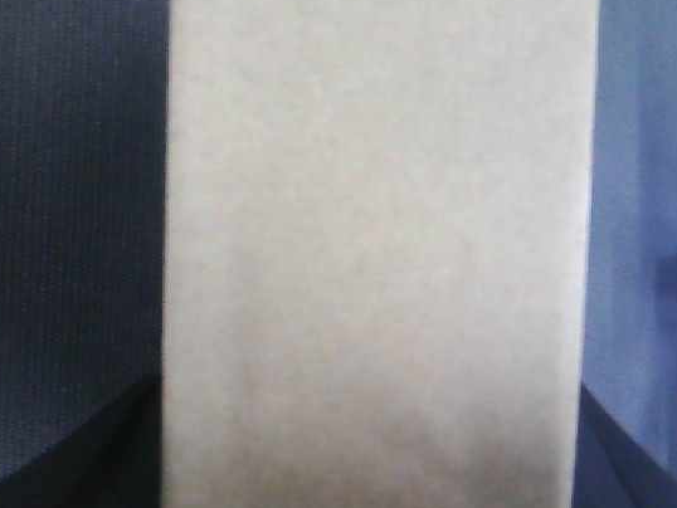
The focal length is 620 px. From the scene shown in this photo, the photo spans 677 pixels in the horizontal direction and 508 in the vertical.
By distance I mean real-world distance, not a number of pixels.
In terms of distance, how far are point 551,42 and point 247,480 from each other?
0.059m

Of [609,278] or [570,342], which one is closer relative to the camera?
[570,342]

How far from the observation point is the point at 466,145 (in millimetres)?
69

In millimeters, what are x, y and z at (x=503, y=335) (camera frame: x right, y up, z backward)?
(18, -9, -69)

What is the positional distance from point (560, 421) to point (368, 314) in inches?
0.94

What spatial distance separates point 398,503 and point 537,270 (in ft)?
0.098

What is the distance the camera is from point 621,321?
11.03 inches

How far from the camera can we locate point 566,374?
6.9 centimetres

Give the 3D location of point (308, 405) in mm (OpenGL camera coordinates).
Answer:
(-3, -17, -70)

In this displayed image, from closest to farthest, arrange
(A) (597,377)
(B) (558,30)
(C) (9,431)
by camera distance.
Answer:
(B) (558,30) < (C) (9,431) < (A) (597,377)

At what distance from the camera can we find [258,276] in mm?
70

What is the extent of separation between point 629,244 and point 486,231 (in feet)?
0.800

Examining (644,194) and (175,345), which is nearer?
(175,345)

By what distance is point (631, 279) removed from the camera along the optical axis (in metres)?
0.284

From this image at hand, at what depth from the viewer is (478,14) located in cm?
6.8

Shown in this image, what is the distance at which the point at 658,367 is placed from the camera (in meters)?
0.289

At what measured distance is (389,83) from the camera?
6.9cm

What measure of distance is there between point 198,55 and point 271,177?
1.6 cm

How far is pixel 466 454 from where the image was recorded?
0.228ft

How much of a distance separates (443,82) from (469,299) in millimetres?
24

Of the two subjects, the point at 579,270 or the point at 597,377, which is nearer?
the point at 579,270

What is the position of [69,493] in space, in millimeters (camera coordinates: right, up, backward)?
(-28, -25, -67)

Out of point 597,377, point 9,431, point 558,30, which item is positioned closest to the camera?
point 558,30
